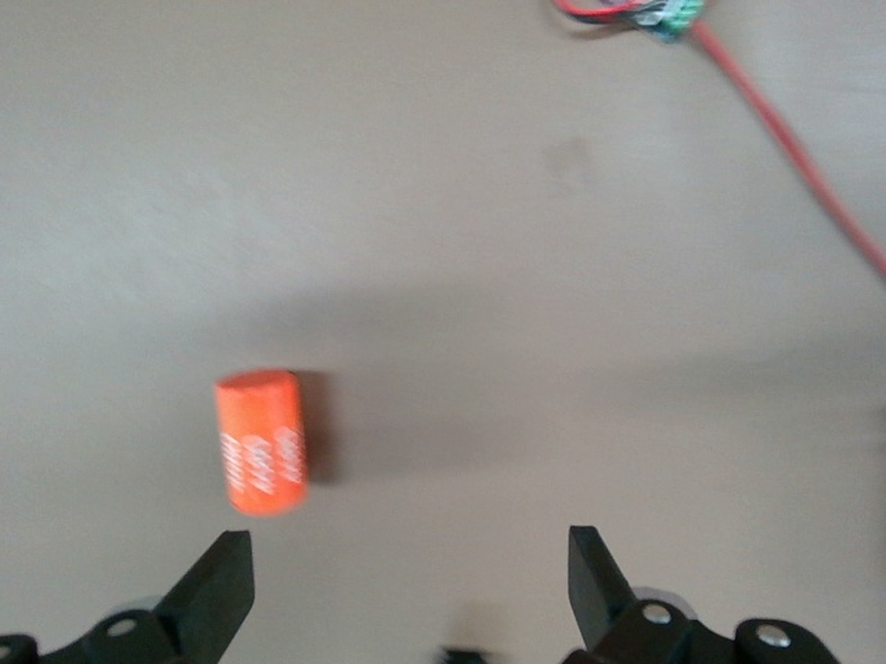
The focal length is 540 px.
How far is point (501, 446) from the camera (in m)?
0.338
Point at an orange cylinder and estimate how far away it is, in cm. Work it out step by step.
Location: (256, 401)
Edges: (254, 371), (270, 514)
Span in pixels = sqrt((270 - 254)^2 + (514 - 371)^2) = 144 px
Actual span: about 8.9 cm
Depth = focal length * actual span / span in pixels = 540 * 8.9 / 144 = 33.4 cm
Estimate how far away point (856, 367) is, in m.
0.296
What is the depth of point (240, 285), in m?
0.344
